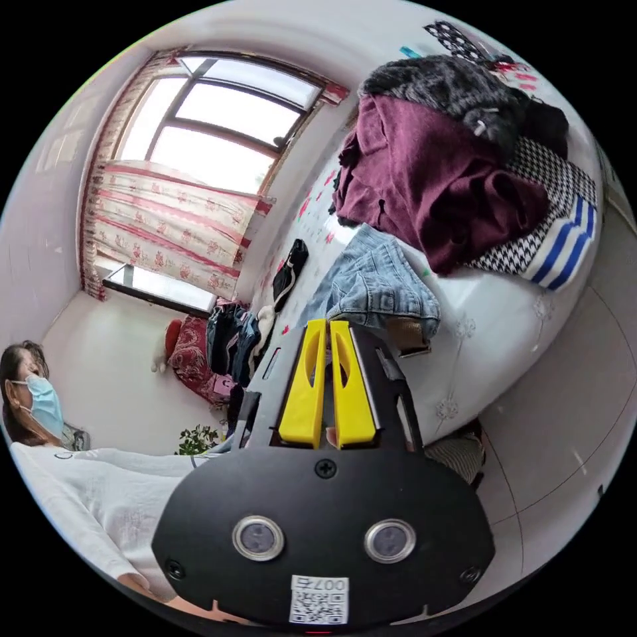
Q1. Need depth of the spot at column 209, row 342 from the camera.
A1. 123.5 cm

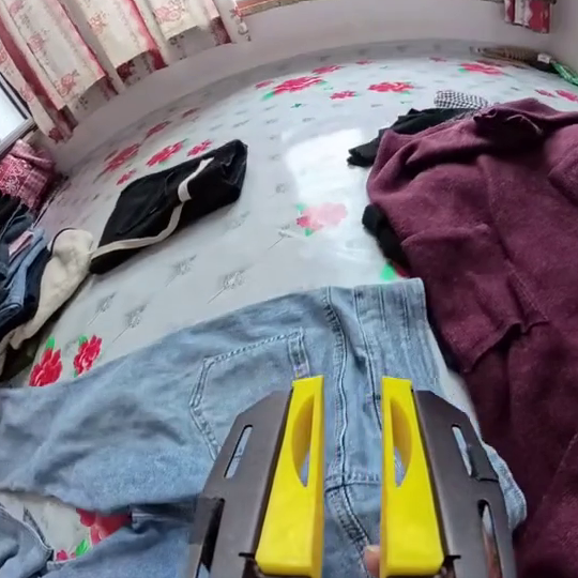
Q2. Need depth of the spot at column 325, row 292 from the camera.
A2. 45.2 cm

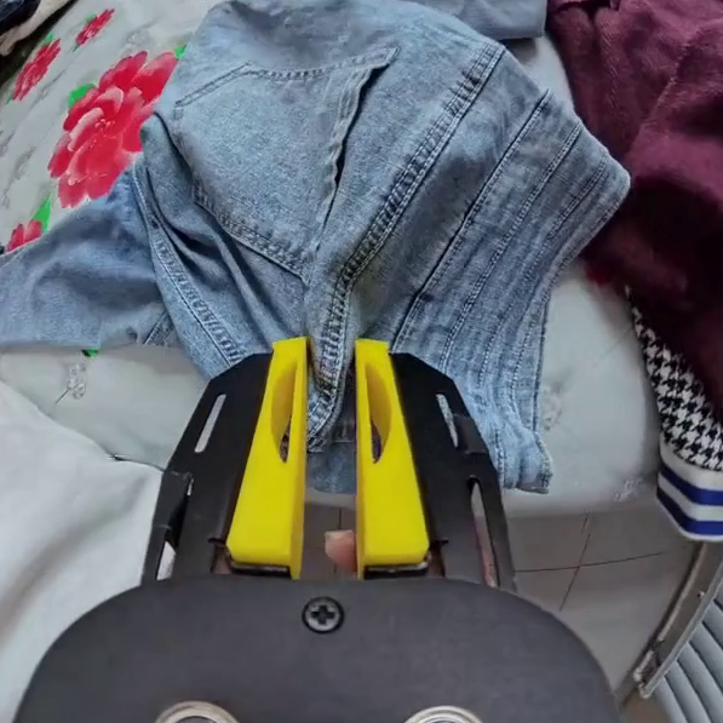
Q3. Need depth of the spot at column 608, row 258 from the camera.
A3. 24.4 cm

